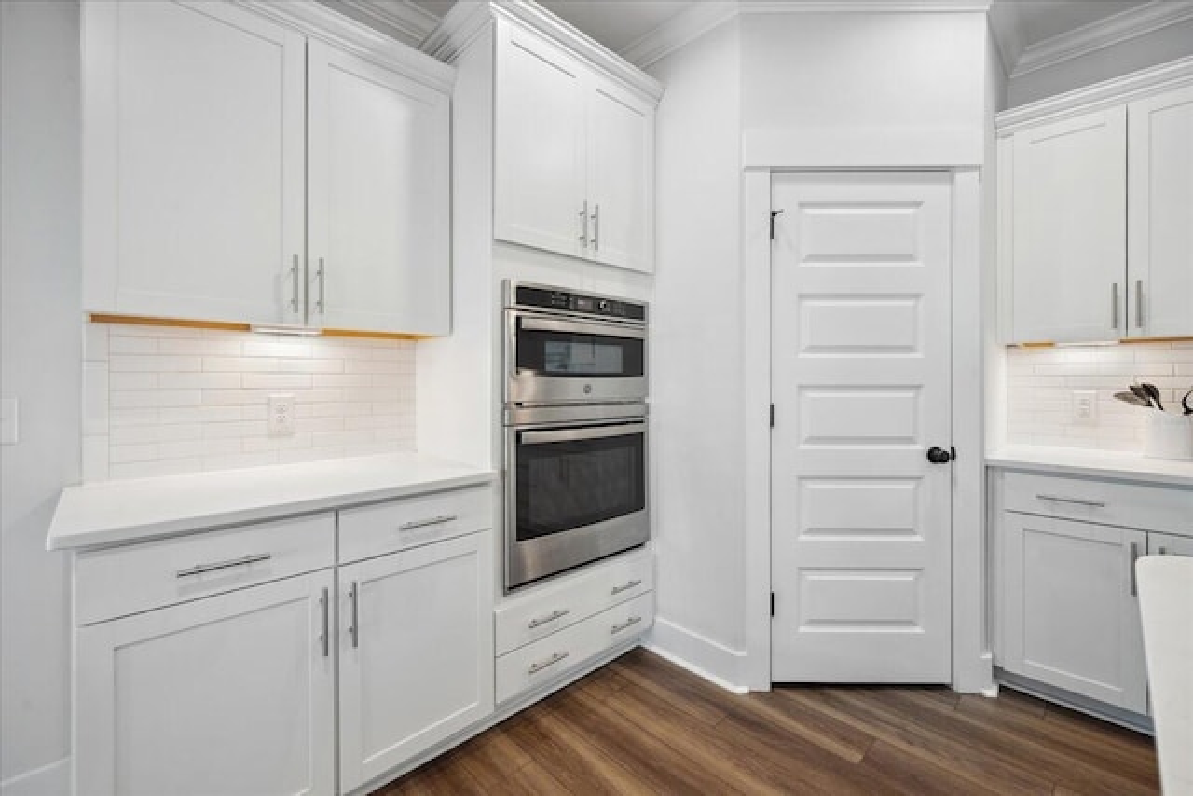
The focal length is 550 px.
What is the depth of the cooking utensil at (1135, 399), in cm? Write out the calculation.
Edge pixels: (1113, 394), (1153, 405)
Actual span ≈ 17.0 cm
Span in the image = √((1153 - 1113)² + (405 - 394)²) = 41 px
Distance from the camera = focal length × actual span / span in the image = 550 × 17.0 / 41 = 228.0 cm
